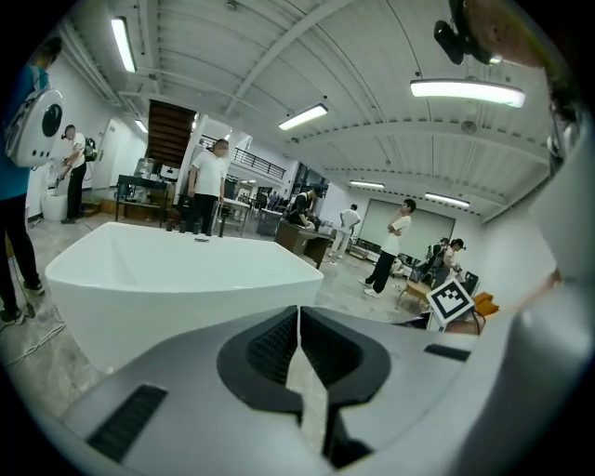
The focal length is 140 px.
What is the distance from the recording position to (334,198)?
559.9 centimetres

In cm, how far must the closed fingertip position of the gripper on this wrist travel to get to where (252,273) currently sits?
67.4

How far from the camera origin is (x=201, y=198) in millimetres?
1794

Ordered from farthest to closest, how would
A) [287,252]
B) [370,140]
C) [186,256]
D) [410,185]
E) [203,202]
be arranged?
1. [410,185]
2. [370,140]
3. [203,202]
4. [287,252]
5. [186,256]

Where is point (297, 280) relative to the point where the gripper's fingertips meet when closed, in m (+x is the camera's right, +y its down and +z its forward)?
(-0.007, 0.190, 0.695)

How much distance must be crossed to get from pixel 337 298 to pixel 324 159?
14.100 feet

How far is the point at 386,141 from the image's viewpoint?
231.7cm

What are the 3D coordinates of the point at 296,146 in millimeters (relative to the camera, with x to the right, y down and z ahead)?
(-25, -2918, 3961)

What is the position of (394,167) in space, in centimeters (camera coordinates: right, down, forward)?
(268.8, -196.1, 317.1)

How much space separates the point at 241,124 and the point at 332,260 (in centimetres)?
441.2

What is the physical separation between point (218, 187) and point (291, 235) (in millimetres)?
1356

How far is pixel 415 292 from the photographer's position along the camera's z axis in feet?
5.756

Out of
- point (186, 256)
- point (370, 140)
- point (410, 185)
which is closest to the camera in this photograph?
point (186, 256)

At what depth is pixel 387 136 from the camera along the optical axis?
7.003 feet

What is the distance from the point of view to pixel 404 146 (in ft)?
7.143

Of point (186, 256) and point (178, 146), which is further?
point (178, 146)

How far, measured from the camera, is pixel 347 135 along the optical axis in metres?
2.389

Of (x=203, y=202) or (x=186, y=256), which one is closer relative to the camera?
(x=186, y=256)

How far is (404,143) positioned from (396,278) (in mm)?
3946

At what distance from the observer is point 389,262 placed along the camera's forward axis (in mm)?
2088

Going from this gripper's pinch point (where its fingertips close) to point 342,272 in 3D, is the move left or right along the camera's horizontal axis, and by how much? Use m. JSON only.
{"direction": "right", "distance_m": 1.035}

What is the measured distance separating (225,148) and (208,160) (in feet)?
1.061

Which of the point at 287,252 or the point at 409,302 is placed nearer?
the point at 287,252

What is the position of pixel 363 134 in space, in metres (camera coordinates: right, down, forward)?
(1.242, -1.969, 2.140)

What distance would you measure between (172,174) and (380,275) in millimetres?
5373

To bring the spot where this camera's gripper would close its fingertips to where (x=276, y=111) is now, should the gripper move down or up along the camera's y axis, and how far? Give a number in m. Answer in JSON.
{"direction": "up", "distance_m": 2.822}

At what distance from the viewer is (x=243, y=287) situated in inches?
22.62
